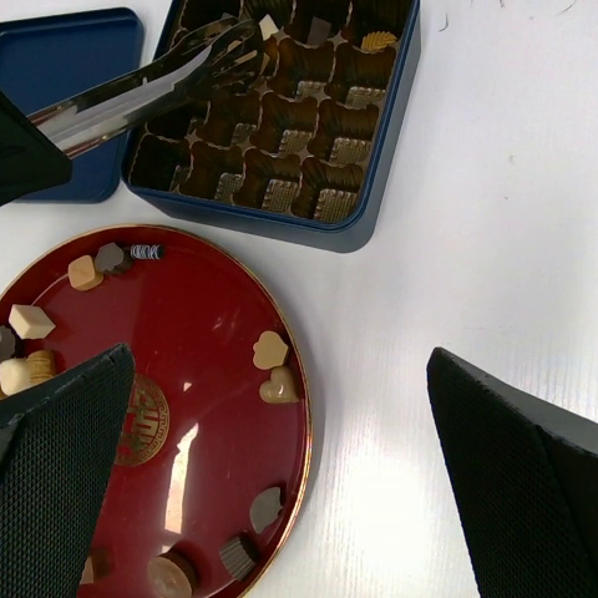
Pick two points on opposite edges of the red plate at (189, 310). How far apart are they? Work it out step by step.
Physical size ~ 29.4 cm
Opposite edges: (46, 255), (260, 574)
Size in pixels = sqrt((260 - 46)**2 + (574 - 255)**2) = 384 px
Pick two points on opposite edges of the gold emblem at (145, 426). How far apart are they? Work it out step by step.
Physical size ~ 6.2 cm
Opposite edges: (137, 463), (156, 383)
Size in pixels = sqrt((156 - 137)**2 + (463 - 383)**2) = 82 px
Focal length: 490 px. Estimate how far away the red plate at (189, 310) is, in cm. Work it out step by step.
Depth = focal length * physical size / size in pixels = 490 * 29.4 / 384 = 37.5 cm
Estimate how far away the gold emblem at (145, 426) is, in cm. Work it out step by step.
Depth = focal length * physical size / size in pixels = 490 * 6.2 / 82 = 37.0 cm
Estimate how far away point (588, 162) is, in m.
0.325
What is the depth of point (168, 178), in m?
0.399
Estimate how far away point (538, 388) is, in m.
0.310
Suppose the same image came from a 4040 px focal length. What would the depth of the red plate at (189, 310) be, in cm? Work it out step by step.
Depth = focal length * physical size / size in pixels = 4040 * 29.4 / 384 = 309.3 cm
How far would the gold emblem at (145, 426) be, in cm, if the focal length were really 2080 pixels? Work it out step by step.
Depth = focal length * physical size / size in pixels = 2080 * 6.2 / 82 = 157.3 cm
